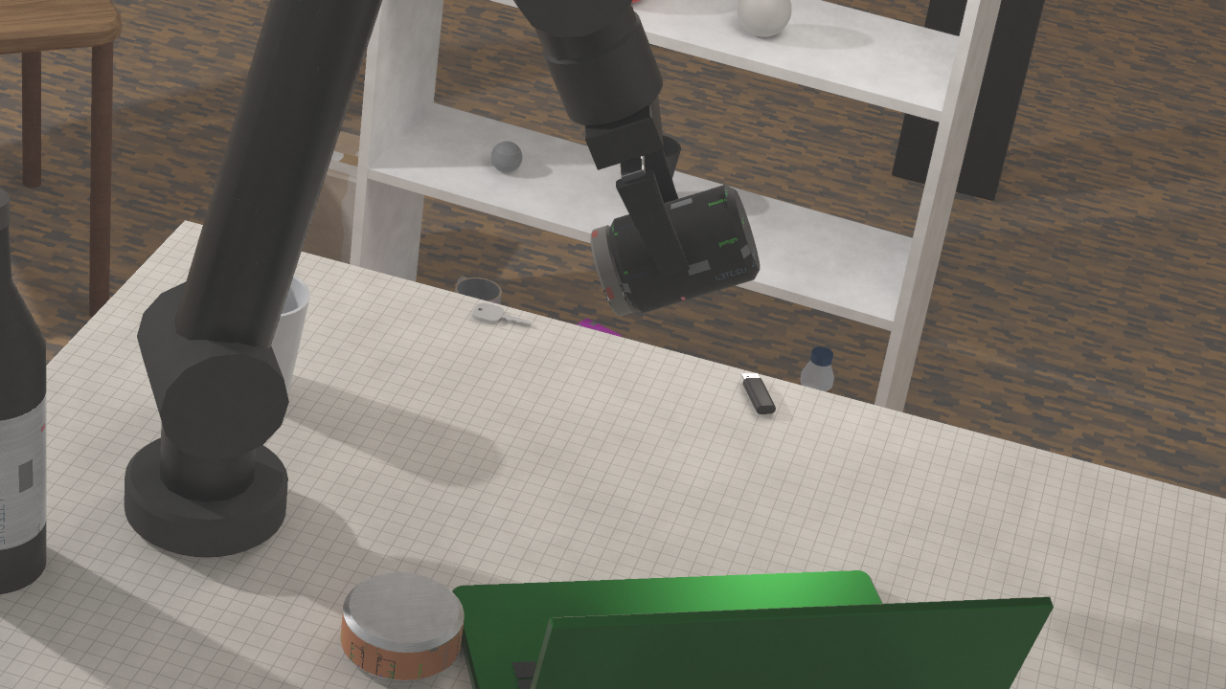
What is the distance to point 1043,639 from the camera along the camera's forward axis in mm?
1769

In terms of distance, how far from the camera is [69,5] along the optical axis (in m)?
3.12

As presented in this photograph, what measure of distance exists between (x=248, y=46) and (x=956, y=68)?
1.68 metres

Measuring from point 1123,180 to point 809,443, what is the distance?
2.31 metres

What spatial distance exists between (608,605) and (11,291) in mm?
482

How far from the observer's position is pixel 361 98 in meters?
4.00

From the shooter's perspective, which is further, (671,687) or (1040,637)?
(1040,637)

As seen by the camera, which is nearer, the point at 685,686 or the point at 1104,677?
the point at 685,686

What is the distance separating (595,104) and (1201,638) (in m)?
0.62

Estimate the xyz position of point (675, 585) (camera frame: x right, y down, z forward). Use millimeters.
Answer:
(47, 179, 1748)

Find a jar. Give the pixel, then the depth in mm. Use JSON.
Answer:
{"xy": [702, 242], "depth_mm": 1734}

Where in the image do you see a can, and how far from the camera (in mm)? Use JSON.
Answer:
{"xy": [401, 627], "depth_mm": 1632}

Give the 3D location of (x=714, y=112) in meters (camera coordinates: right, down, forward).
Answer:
(0.177, -0.406, 4.123)

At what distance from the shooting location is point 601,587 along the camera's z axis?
1734mm

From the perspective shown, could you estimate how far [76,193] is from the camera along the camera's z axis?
3614 millimetres

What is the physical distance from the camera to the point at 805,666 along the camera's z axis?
1.48 m

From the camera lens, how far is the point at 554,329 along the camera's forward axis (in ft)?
6.70

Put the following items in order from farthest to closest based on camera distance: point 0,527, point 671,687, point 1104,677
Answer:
point 1104,677 → point 0,527 → point 671,687

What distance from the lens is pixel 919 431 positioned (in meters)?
1.98
